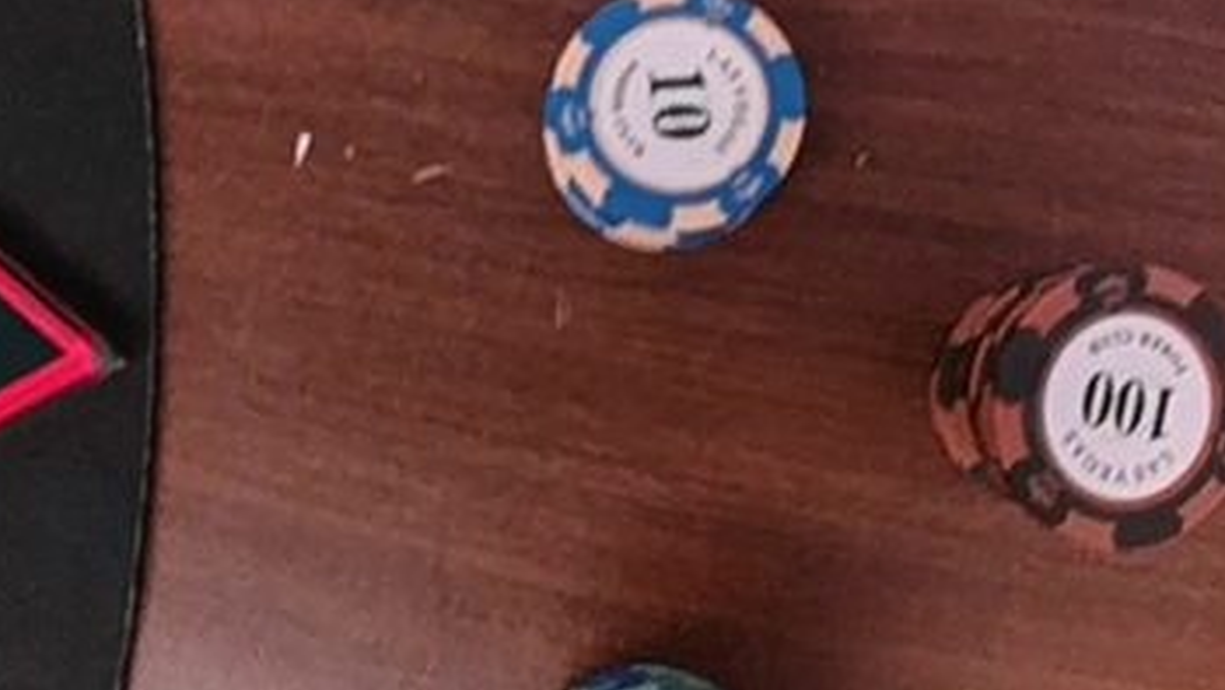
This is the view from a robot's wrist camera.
Does the blue poker chip at [680, 89] fit in 100 millimetres of space side to side? Answer yes or no.
yes
Can you tell how far the blue poker chip at [680, 89] is from the camera in mm? A rough figure will do.
186
